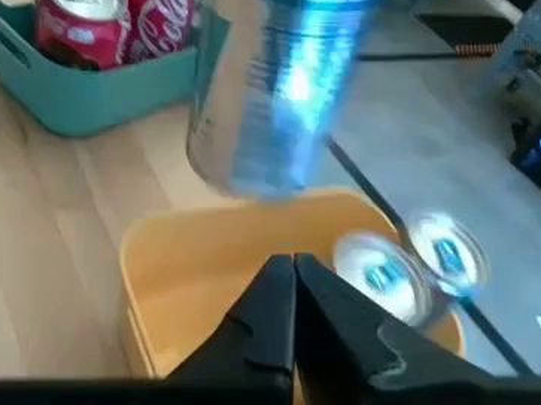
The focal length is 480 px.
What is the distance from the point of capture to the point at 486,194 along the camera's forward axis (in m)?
2.348

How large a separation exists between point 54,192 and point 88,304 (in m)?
0.100

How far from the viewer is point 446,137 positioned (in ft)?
8.453

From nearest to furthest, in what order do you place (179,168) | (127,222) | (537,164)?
(127,222) < (179,168) < (537,164)

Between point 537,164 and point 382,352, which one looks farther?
point 537,164

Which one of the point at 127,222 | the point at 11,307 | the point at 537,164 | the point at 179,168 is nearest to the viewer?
the point at 11,307

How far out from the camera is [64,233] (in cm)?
34.5

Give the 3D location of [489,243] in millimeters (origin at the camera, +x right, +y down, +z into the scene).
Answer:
(911, 171, 2078)

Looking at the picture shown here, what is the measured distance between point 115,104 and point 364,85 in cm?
236.7

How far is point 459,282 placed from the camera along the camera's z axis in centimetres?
26.7

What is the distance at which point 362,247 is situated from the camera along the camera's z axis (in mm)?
257

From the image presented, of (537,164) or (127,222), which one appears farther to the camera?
(537,164)

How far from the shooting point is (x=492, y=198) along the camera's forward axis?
2334 mm

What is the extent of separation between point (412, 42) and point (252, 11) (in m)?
3.456

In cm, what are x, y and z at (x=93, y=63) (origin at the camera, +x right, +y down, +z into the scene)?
(-13.0, -10.2, 34.5)

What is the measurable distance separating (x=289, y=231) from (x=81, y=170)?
7.01 inches

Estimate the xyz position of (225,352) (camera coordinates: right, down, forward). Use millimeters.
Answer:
(-6, 20, 64)

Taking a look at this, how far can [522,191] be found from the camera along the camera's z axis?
2.506m

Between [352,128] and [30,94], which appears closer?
[30,94]

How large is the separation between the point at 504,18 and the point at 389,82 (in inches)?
94.27

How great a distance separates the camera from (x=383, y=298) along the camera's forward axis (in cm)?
23.8

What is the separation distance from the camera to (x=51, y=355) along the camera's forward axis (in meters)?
0.287

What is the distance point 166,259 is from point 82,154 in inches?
5.74
